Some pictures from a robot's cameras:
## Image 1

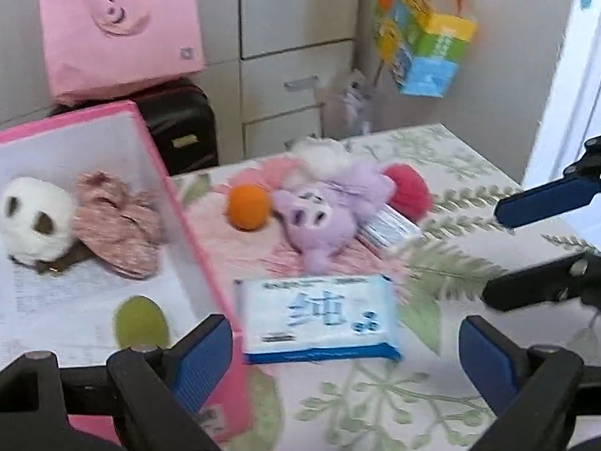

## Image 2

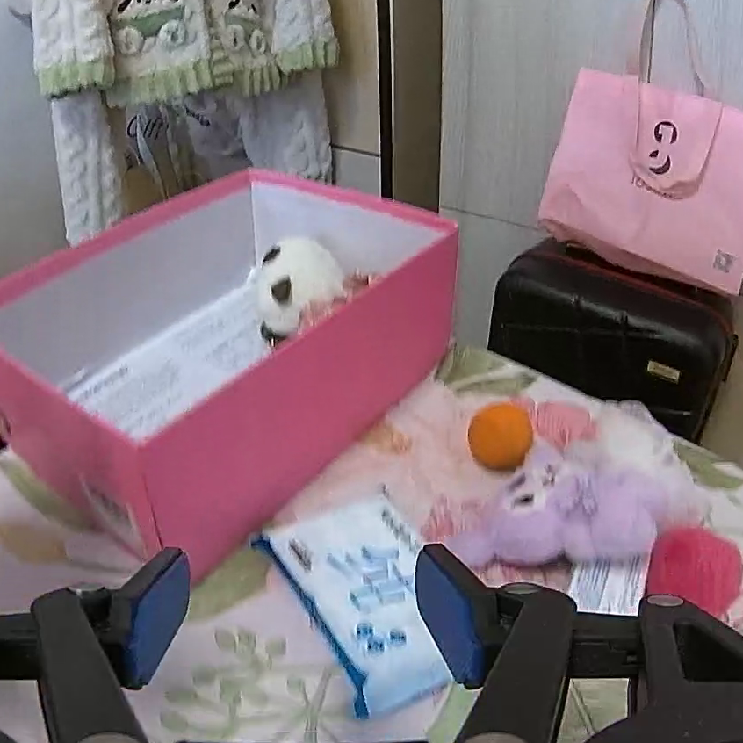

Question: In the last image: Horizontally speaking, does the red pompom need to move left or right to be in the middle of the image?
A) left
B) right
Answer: A

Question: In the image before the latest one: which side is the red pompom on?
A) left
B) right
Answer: B

